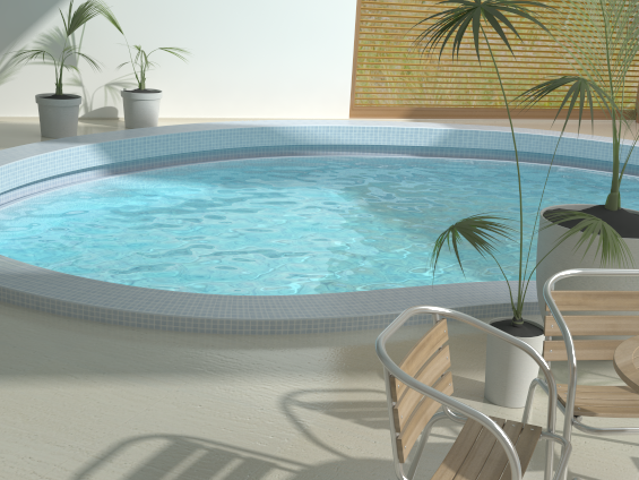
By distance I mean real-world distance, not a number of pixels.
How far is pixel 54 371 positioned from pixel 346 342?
136cm

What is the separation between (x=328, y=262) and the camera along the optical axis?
6.98 metres

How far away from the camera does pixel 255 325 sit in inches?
191

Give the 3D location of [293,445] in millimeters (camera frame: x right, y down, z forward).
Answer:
(-97, 773, 3782)

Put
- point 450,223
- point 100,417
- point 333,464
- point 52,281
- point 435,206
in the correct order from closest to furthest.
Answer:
1. point 333,464
2. point 100,417
3. point 52,281
4. point 450,223
5. point 435,206

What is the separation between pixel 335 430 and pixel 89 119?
23.8ft

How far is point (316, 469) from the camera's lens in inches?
142

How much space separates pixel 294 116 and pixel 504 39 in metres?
7.73

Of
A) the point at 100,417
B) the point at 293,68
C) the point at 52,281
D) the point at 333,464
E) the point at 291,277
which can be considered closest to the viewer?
the point at 333,464

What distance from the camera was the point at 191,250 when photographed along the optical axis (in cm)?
705

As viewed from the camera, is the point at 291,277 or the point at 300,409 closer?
the point at 300,409

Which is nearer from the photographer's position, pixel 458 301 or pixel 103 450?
pixel 103 450

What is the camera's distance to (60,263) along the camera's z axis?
6.61 meters

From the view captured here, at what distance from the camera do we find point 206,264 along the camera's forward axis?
677cm

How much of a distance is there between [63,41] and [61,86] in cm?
100

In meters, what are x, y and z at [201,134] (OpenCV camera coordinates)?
(-1.14, -1.03, 9.83)

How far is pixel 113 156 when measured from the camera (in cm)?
907

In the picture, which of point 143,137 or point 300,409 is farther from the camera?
point 143,137

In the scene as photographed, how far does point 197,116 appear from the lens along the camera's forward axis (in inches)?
427

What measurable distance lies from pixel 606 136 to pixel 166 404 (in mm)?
8687

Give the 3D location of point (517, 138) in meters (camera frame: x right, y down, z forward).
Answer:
(2.17, -1.11, 10.93)

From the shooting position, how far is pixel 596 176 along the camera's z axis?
1056cm

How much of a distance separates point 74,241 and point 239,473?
391 centimetres
